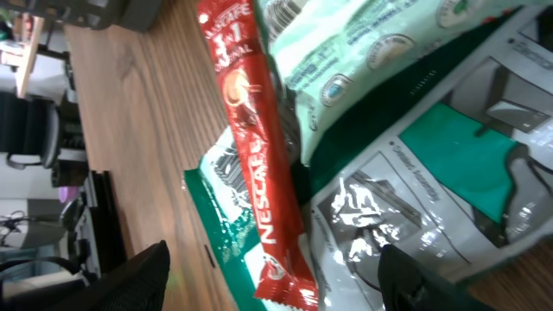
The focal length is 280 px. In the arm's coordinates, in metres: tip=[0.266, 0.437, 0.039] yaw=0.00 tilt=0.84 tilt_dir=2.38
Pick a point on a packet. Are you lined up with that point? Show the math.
Packet: pixel (287, 286)
Going straight down, the gripper lands at: (324, 242)
Error right in the image ≈ -0.013 m
Error up in the image ≈ -0.019 m
Image right, in the arm's axes = (cos(yaw), sin(yaw)) = (cos(0.00), sin(0.00)) = (1.000, 0.000)
Image up, in the arm's axes = (-sin(yaw), cos(yaw)) = (0.000, 1.000)
Move = error right · image right + error up · image up = -0.013 · (1.000, 0.000) + (-0.019) · (0.000, 1.000) = (-0.013, -0.019) m
Target = tip + move = (0.266, 0.437) + (-0.013, -0.019) = (0.253, 0.418) m
Length of the move = √((-0.013)² + (-0.019)²) = 0.023 m
Lined up (within 0.02 m)? 0.023 ≥ 0.02, so no
